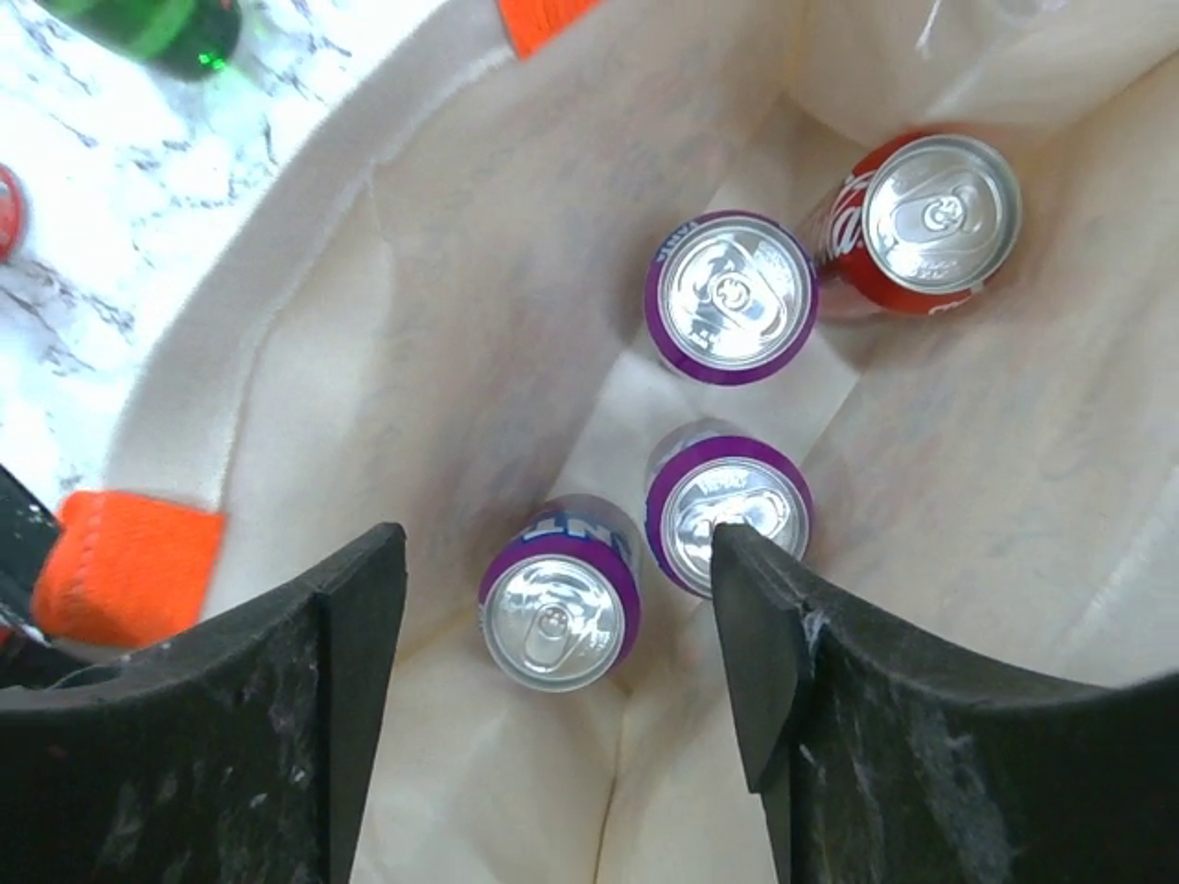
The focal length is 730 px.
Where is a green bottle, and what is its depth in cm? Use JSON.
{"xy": [186, 37], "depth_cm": 34.5}
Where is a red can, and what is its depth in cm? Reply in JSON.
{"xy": [914, 231], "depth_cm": 25.3}
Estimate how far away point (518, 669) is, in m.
0.277
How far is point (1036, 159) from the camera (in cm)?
24.9
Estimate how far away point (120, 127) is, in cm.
38.3
